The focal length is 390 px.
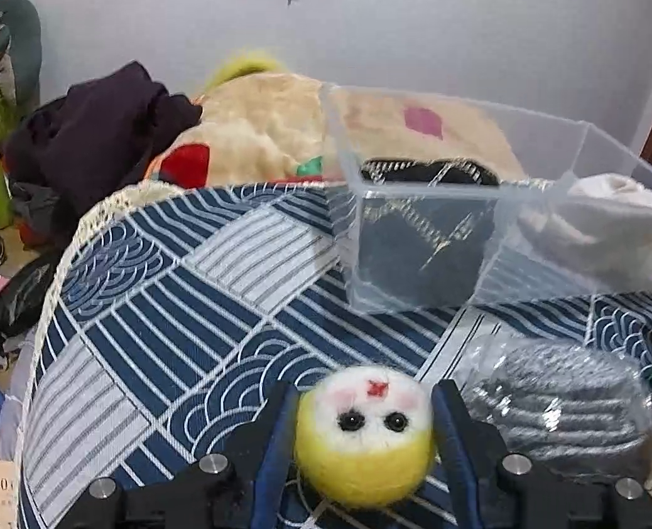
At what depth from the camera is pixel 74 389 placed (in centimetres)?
14.8

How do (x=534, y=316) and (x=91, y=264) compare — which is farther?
(x=91, y=264)

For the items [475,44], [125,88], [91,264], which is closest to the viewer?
[91,264]

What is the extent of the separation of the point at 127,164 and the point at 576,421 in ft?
2.021

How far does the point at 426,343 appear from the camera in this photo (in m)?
0.178

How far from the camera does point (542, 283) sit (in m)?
0.190

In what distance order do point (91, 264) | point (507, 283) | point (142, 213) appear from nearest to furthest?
point (507, 283)
point (91, 264)
point (142, 213)

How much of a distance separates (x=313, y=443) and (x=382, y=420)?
0.021 metres

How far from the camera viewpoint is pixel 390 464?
94 mm

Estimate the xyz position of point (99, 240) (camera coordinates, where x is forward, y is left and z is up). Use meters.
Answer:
(0.235, 0.158, 0.019)

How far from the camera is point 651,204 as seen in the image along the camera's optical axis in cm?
18.6

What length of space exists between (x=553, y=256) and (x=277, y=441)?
16.6 cm

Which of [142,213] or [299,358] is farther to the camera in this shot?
[142,213]

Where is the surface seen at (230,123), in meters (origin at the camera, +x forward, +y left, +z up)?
(0.616, 0.165, 0.240)

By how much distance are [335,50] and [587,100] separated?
131.8cm

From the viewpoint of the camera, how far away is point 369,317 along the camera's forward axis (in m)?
0.189

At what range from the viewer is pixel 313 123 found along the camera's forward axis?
65.2cm

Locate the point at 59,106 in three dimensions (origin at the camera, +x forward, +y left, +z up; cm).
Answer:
(57.6, 52.8, 31.6)

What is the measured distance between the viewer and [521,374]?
131 millimetres

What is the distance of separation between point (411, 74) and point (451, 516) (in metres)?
1.599

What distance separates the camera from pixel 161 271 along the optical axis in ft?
0.694

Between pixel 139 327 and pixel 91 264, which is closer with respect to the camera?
pixel 139 327

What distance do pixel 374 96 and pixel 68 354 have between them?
10.19 inches
